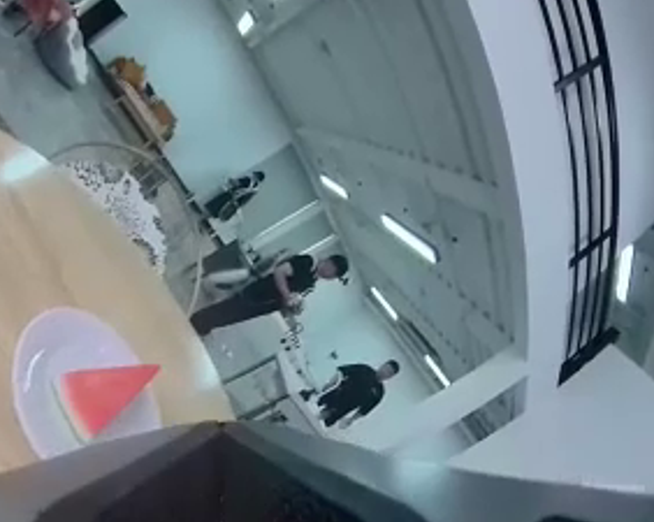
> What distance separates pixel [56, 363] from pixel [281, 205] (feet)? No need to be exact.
about 17 feet
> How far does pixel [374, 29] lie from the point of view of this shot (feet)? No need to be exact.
about 9 feet
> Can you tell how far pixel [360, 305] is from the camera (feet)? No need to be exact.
about 17 feet
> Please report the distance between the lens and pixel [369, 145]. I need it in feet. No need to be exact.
about 13 feet
